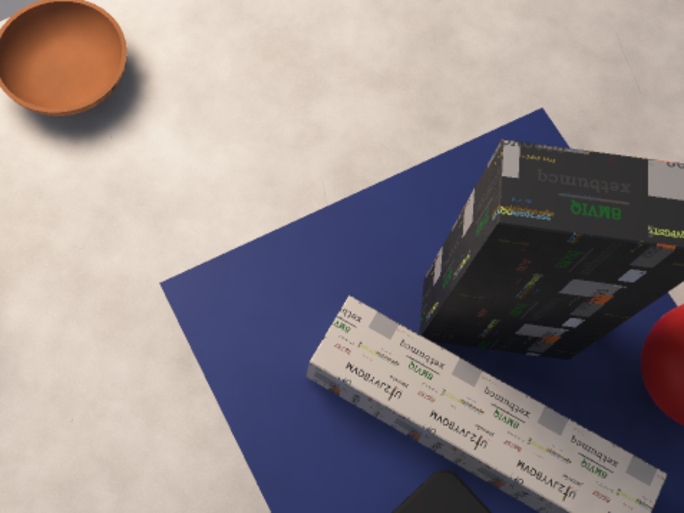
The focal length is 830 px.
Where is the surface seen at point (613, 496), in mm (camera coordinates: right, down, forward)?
(143, 127, 446)

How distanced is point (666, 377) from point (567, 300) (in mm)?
94

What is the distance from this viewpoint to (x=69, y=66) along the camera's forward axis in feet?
1.806

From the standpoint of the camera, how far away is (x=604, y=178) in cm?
35.2

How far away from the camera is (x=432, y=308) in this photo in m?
0.472

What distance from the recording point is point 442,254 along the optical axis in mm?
465

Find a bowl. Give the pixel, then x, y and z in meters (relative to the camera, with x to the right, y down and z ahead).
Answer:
(59,56), at (-0.189, -0.134, 0.552)

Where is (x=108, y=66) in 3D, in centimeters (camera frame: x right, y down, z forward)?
(-15.5, -12.6, 55.0)

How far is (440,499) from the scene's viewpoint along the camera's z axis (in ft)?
1.521

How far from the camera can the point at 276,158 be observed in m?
0.544

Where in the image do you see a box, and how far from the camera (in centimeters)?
[567, 248], 35.6 centimeters

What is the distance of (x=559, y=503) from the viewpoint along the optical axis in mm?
442

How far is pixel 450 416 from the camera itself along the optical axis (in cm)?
45.4
